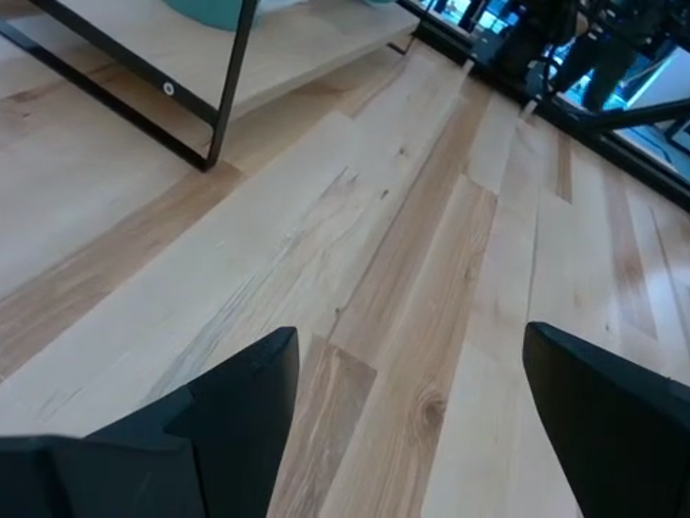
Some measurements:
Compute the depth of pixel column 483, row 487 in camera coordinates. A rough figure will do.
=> About 9 in.
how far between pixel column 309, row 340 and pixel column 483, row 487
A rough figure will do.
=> About 5 in.
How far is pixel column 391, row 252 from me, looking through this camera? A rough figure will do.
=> Approximately 13 in.
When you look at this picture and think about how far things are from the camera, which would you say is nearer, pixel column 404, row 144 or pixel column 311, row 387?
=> It looks like pixel column 311, row 387 is nearer.
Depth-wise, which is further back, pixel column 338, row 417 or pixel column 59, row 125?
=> Pixel column 59, row 125 is the farther one.
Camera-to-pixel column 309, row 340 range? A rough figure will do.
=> I'd say 10 in.
